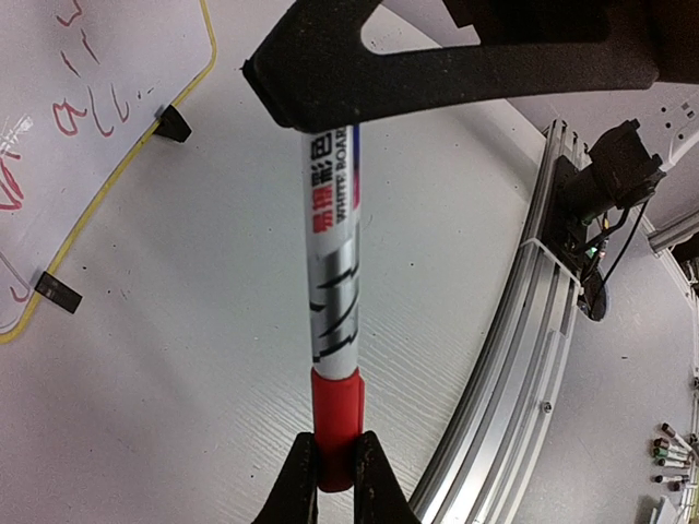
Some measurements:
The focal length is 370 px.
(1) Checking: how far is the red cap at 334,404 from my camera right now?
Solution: about 7.9 centimeters
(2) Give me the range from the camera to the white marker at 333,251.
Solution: about 6.4 centimeters
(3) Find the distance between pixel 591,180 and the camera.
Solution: about 37.6 centimeters
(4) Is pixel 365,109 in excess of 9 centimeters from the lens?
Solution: no
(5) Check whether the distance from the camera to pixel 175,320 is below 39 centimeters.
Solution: yes
